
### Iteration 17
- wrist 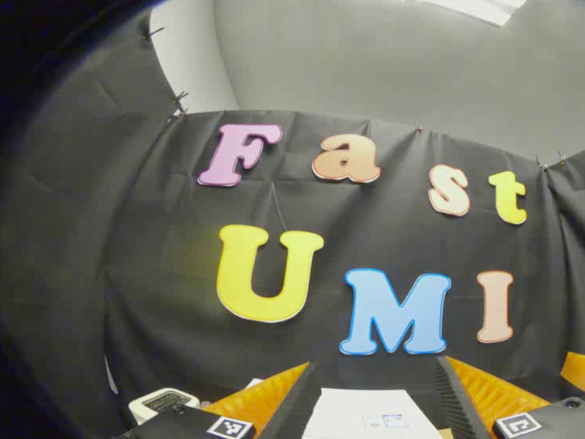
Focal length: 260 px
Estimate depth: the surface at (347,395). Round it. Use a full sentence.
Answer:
From the look of it, the surface at (347,395) is 19 in from the camera.
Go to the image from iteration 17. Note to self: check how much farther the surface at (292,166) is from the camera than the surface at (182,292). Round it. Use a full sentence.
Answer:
Depth-wise, the surface at (292,166) exceeds the surface at (182,292) by 7 in.
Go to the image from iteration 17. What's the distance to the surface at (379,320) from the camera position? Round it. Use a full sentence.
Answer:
From the lens, the surface at (379,320) is about 27 in away.

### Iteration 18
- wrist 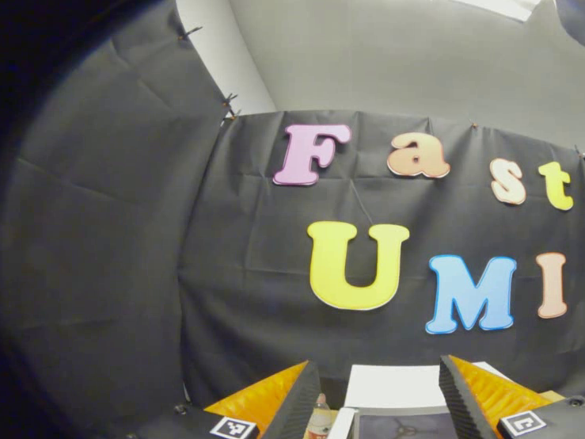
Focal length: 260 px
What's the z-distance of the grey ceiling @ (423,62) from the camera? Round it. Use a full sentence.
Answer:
The grey ceiling @ (423,62) appears at a camera distance of 60 in.
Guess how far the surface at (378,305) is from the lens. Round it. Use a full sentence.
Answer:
In camera coordinates, the surface at (378,305) has a depth of 29 in.
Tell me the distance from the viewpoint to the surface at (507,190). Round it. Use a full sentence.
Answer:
The distance between the lens and the surface at (507,190) is 30 in.
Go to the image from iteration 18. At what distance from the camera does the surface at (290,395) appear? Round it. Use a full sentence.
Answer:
Measured from the camera, the surface at (290,395) is 4 in away.

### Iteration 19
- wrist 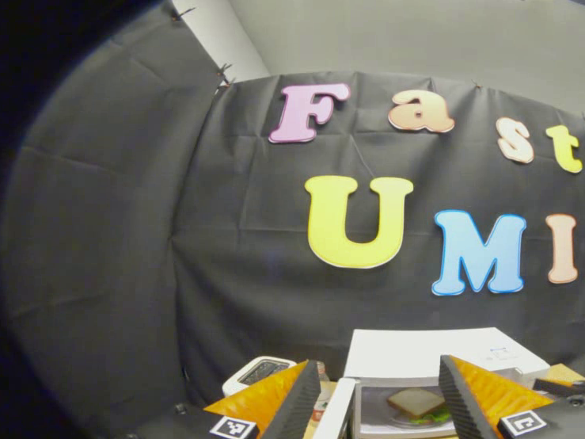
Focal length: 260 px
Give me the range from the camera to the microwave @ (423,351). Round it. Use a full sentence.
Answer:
The microwave @ (423,351) has a depth from the camera of 17 in.
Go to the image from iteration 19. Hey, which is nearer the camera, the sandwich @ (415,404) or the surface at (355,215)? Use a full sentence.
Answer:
Comparing the sandwich @ (415,404) and the surface at (355,215), the smaller distance from the camera belongs to the sandwich @ (415,404).
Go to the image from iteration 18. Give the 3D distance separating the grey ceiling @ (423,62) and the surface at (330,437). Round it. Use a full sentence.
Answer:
Going straight from the grey ceiling @ (423,62) to the surface at (330,437) covers 98 in.
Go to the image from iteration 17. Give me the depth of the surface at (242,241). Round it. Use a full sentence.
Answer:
The z-distance from the camera to the surface at (242,241) is 32 in.
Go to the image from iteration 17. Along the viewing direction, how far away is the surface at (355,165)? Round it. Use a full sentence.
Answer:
The surface at (355,165) has a depth from the camera of 37 in.
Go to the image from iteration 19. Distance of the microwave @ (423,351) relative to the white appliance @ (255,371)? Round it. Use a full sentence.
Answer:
The estimated distance from the microwave @ (423,351) to the white appliance @ (255,371) is 16 in.
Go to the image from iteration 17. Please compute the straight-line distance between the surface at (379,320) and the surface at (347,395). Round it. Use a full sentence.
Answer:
The real-world distance between the surface at (379,320) and the surface at (347,395) is approximately 12 in.
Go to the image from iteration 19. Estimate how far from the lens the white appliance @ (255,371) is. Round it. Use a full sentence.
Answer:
The white appliance @ (255,371) appears at a camera distance of 20 in.
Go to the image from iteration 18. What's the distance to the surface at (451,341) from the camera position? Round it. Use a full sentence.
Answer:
The z-distance from the camera to the surface at (451,341) is 25 in.
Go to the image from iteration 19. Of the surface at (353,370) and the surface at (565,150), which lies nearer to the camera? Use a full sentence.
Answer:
Weighing the surface at (353,370) against the surface at (565,150) for camera distance, the nearer is the surface at (353,370).
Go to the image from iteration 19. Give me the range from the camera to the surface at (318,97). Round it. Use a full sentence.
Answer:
The picture puts the surface at (318,97) at a depth of 38 in.
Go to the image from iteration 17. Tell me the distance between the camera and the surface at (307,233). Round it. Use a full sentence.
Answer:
The range from the camera to the surface at (307,233) is 32 in.
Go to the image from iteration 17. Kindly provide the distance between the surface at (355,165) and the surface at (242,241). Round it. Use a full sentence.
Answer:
The direct distance between the surface at (355,165) and the surface at (242,241) works out to 20 in.
